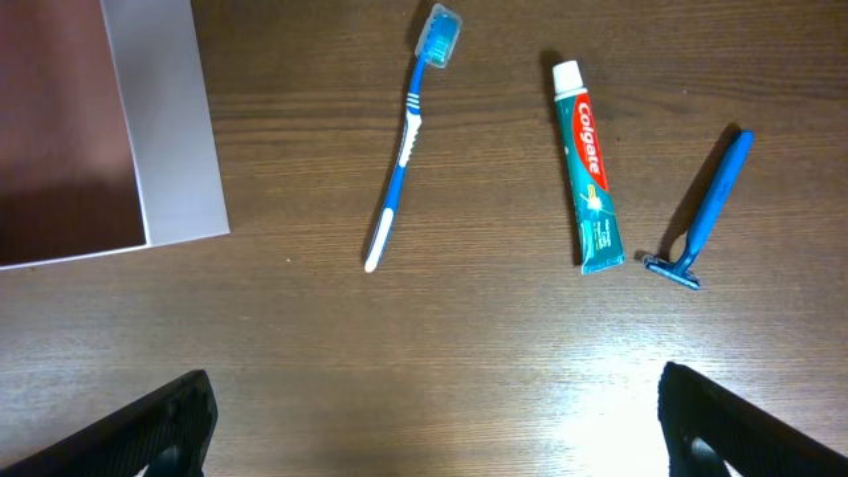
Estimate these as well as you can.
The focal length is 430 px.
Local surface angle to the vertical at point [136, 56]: 0 deg
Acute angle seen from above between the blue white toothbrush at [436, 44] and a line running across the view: 71 deg
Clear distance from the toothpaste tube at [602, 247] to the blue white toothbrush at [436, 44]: 2.7 inches
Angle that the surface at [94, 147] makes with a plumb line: 90 deg
